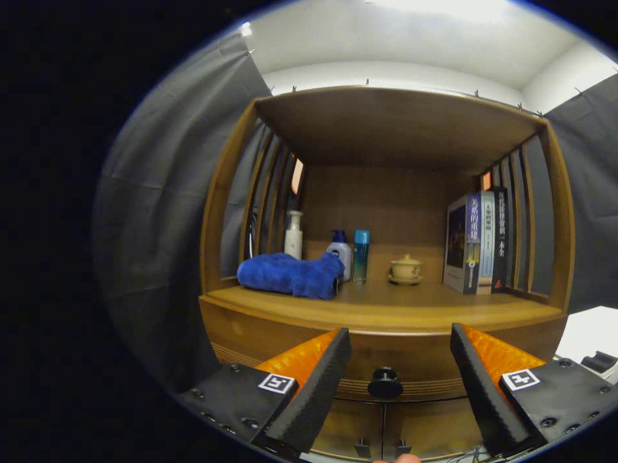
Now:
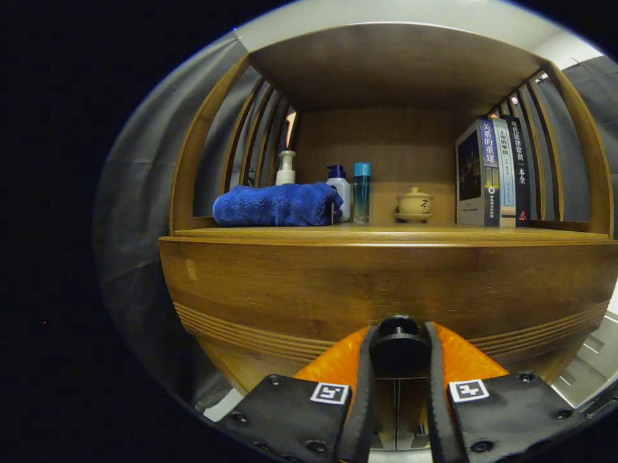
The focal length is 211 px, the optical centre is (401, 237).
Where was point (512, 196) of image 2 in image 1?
[490, 268]
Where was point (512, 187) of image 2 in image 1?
[490, 260]
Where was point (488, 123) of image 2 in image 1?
[477, 197]
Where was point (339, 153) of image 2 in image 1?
[341, 212]
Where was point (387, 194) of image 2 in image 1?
[383, 255]
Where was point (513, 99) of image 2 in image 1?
[504, 163]
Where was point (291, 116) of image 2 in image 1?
[298, 168]
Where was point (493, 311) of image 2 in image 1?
[451, 372]
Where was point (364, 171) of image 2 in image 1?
[364, 239]
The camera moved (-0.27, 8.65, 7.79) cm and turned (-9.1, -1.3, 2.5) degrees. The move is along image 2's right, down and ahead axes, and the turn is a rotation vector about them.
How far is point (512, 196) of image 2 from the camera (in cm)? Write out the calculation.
Match in image 1: (490, 268)
Lens distortion: too large to triangulate
Estimated depth: about 33.9 cm
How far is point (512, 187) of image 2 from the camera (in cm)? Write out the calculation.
Match in image 1: (490, 260)
Lens distortion: too large to triangulate
Estimated depth: about 33.8 cm
